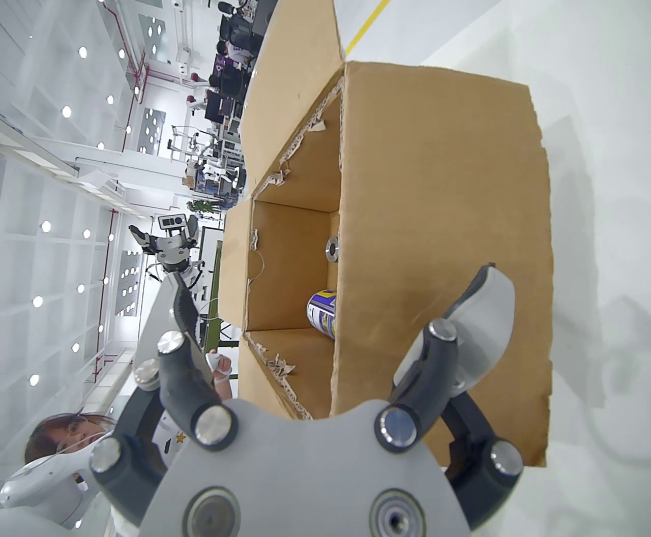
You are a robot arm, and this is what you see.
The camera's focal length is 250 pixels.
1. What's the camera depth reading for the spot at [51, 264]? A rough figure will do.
4.7 m.
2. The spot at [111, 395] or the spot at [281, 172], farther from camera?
The spot at [111, 395].
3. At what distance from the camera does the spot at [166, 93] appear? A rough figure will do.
6.1 m.
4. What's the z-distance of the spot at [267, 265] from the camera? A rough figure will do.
0.4 m.
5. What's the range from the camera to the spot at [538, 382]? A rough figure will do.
0.1 m.
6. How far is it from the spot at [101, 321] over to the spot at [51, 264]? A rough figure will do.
2.1 m.
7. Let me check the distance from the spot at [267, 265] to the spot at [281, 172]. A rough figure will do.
0.2 m.
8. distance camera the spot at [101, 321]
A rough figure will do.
6.2 m.
